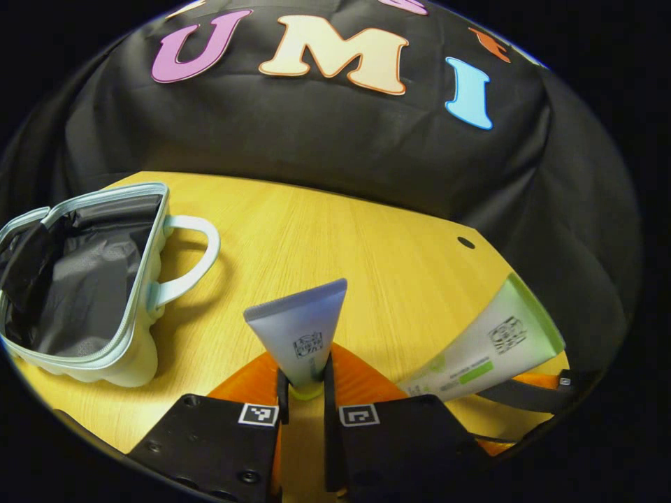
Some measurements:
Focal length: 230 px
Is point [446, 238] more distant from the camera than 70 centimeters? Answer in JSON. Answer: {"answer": false}
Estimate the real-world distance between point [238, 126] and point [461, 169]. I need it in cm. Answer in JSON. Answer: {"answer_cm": 55.6}
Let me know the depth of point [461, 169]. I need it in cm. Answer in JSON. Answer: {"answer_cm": 47.4}
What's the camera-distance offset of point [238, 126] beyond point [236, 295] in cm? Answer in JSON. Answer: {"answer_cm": 20.0}
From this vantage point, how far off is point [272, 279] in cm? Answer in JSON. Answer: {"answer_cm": 23.8}
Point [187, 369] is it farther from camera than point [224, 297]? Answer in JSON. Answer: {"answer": false}
